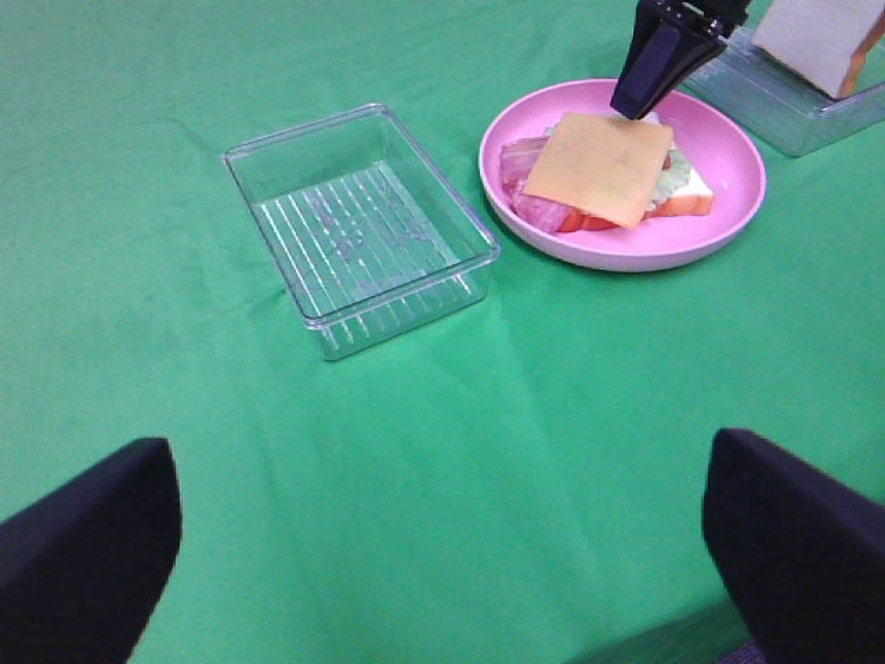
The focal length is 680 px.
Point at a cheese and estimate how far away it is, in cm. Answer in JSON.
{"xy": [598, 166], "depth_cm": 50.9}
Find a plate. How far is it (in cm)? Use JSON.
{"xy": [665, 242], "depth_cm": 49.5}
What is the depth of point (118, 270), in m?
0.498
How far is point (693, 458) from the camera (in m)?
0.389
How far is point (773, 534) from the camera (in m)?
0.100
